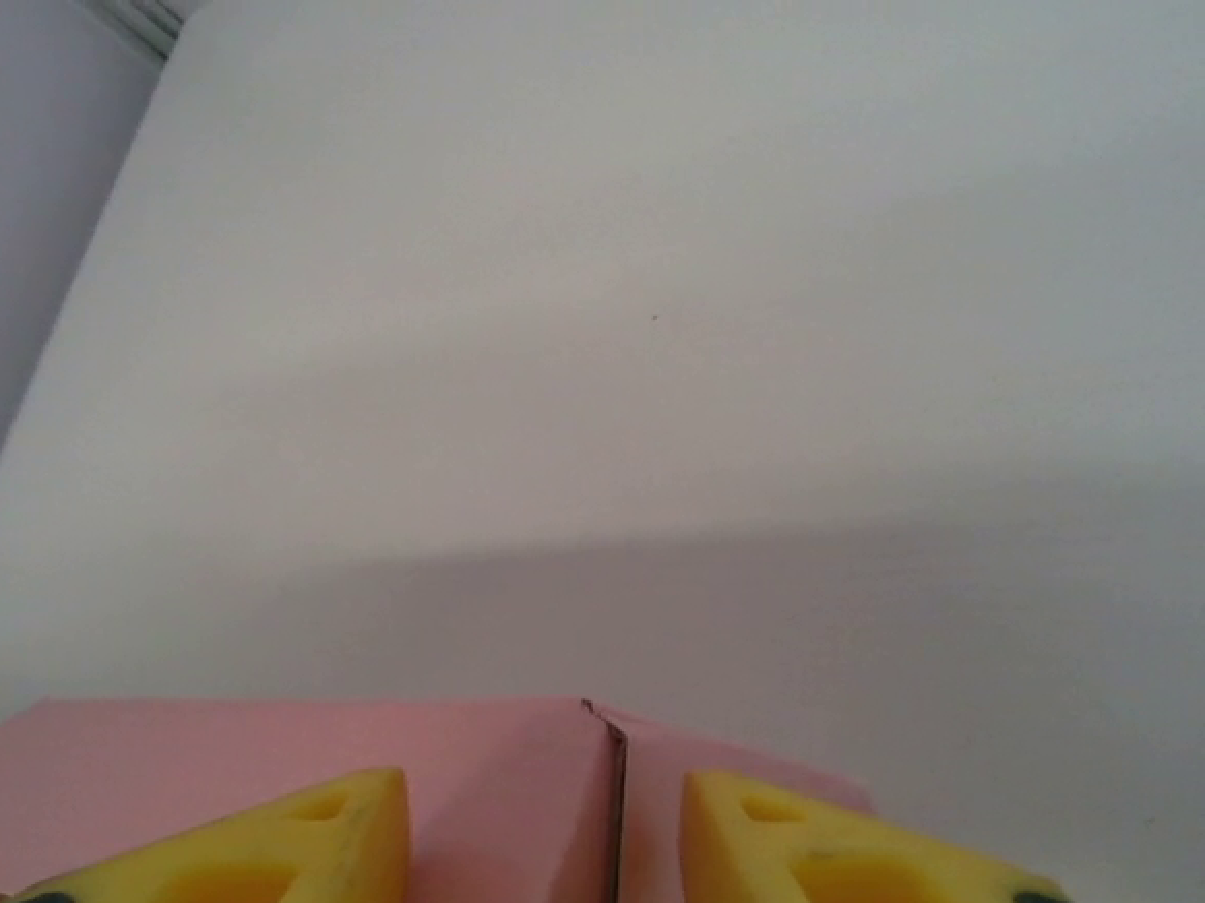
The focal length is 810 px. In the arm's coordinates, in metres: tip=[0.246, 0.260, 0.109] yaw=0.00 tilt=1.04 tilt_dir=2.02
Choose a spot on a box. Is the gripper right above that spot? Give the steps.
Box: pixel (503, 806)
Where the gripper would land: (555, 801)
Gap right in the picture ≈ -0.006 m
Gap up in the picture ≈ -0.001 m
Picture right, in the arm's axes = (cos(yaw), sin(yaw)) = (cos(0.00), sin(0.00)) = (1.000, 0.000)
Picture up, in the arm's axes = (-sin(yaw), cos(yaw)) = (0.000, 1.000)
Move = gap right · picture right + gap up · picture up = -0.006 · (1.000, 0.000) + (-0.001) · (0.000, 1.000) = (-0.006, -0.001) m
Goal = tip + move = (0.246, 0.260) + (-0.006, -0.001) = (0.240, 0.259) m
Distance to move = √((-0.006)² + (-0.001)²) = 0.006 m
Lined up (within 0.02 m)? 0.006 < 0.02, so yes
